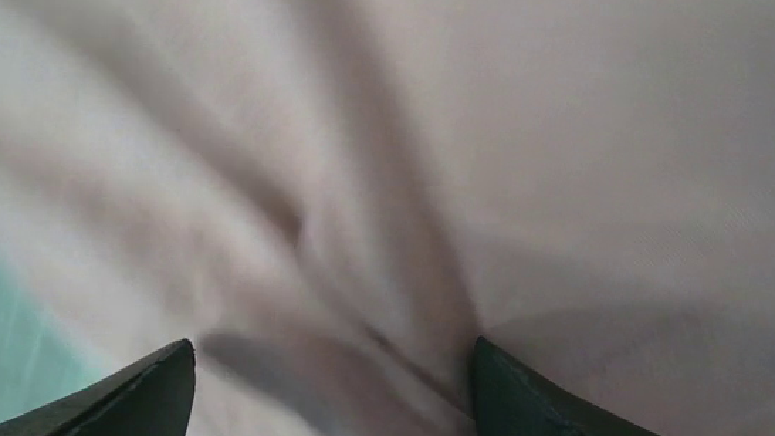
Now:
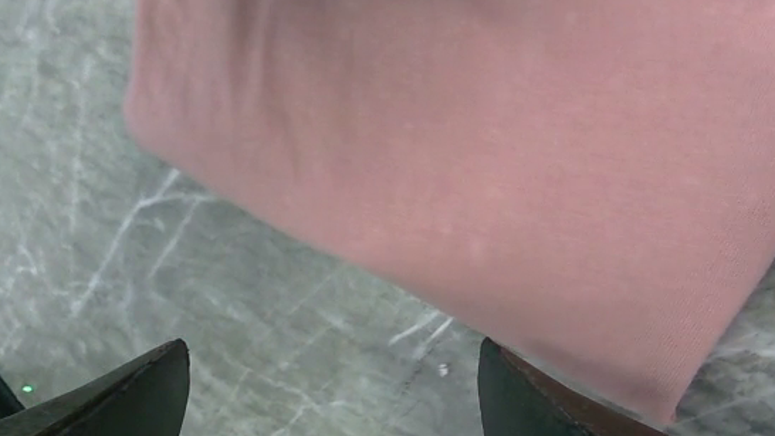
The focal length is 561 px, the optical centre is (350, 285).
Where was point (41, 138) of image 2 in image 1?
out of view
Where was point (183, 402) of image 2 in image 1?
on the gripper
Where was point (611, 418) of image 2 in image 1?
on the gripper
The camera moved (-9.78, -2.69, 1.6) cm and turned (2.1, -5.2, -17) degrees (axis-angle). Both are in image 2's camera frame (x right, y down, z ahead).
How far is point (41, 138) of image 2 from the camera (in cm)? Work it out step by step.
In image 1: out of view, so can't triangulate
Depth by eye: about 31.8 cm
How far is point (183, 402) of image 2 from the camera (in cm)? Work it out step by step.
In image 1: it moves with the camera, so can't triangulate
Depth by eye: about 14.2 cm
